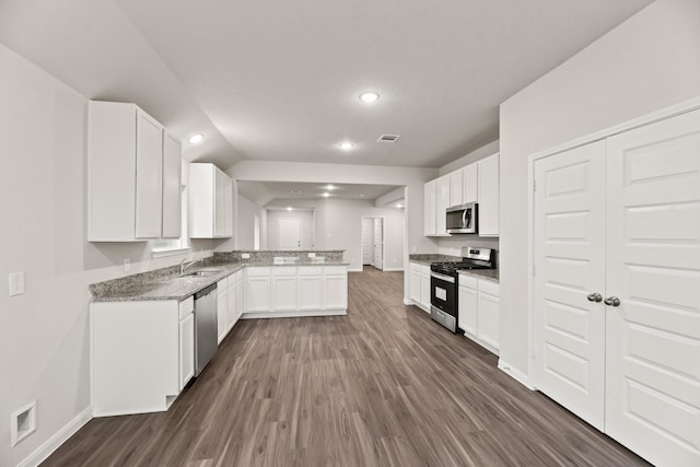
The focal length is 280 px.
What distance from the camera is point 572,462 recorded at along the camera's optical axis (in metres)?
1.67

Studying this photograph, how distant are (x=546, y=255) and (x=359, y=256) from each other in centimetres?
805

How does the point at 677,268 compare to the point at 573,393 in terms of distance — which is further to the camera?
the point at 573,393

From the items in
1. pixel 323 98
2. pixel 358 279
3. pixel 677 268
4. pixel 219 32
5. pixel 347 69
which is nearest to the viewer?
pixel 677 268

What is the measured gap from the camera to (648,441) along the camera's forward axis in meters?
1.65

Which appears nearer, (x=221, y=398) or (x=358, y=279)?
(x=221, y=398)

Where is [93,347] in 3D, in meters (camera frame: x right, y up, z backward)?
(-1.88, -0.84, -2.06)

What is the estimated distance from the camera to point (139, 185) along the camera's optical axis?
2.18 meters

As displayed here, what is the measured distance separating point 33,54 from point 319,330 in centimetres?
369

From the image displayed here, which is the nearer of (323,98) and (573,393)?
(573,393)

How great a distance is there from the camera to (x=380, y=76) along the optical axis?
2.37 m

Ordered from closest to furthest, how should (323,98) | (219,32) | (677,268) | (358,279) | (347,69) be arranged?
(677,268)
(219,32)
(347,69)
(323,98)
(358,279)

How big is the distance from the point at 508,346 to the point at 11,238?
3.77 m

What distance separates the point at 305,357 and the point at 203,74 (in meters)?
2.92

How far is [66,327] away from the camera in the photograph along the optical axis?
73.3 inches

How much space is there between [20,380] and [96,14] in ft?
6.82

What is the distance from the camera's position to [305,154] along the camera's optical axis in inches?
183

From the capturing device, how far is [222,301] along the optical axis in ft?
11.2

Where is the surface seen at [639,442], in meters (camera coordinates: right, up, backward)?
(1.74, -1.26, -1.69)

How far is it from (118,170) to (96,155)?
6.4 inches

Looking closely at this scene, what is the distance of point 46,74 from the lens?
1.73m

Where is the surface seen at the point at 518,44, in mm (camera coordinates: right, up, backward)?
(1180, 1321, -1960)

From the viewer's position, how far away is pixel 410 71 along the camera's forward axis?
2.31 m
